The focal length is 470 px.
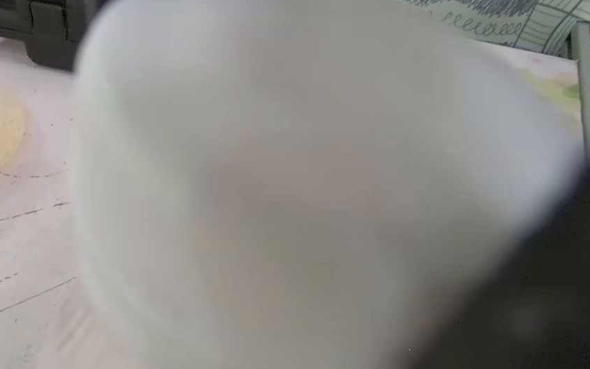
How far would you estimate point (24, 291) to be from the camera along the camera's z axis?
0.776 feet

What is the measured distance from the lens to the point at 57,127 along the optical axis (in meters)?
0.34

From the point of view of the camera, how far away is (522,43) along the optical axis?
60.0cm

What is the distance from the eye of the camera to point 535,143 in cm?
6.1

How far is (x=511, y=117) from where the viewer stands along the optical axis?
0.06 m

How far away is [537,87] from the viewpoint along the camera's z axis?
0.47 m
